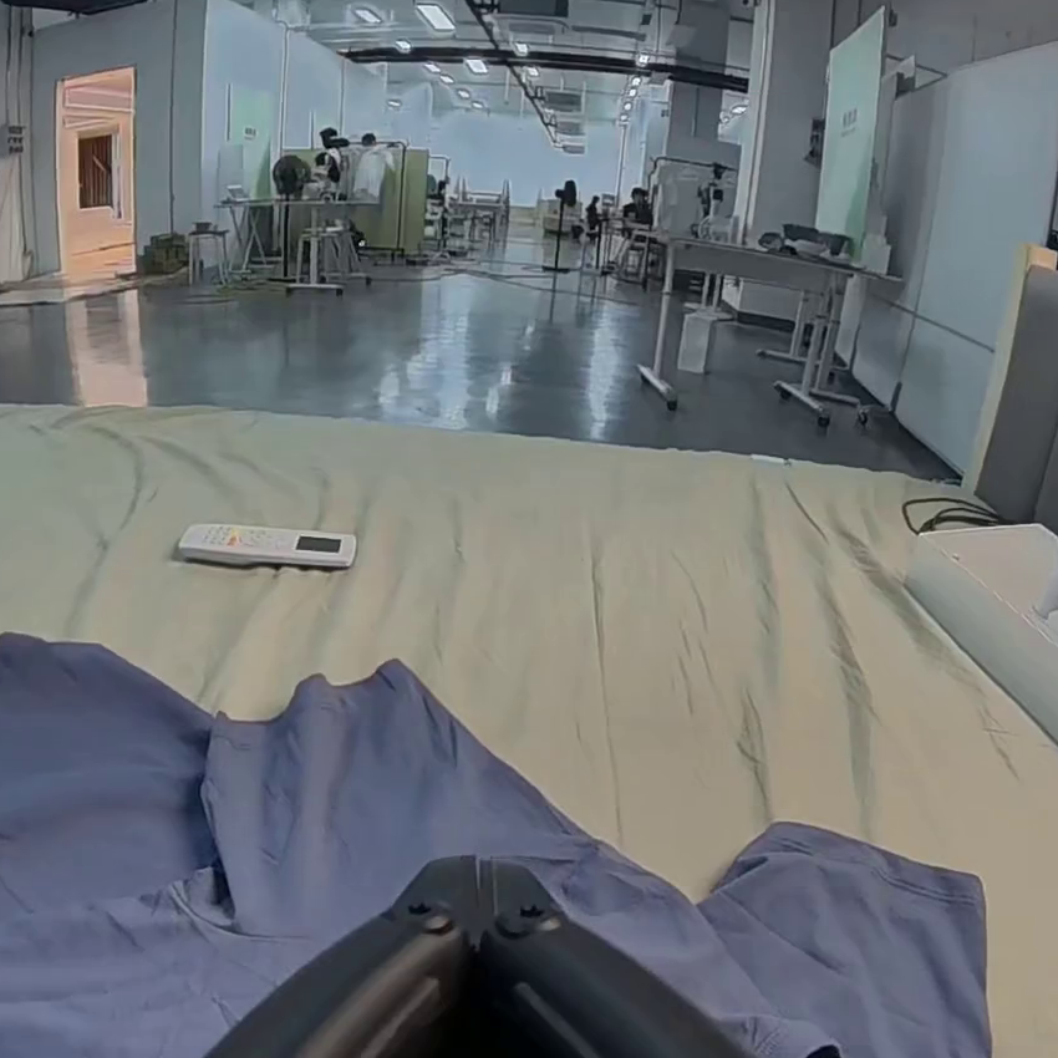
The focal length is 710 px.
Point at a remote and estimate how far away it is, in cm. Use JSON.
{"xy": [209, 540], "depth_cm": 60.8}
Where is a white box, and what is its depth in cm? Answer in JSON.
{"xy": [981, 580], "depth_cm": 52.5}
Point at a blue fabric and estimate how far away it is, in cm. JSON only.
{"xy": [42, 899], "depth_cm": 29.2}
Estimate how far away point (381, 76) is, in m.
5.994
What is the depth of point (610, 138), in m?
6.004
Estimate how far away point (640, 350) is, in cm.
399.9
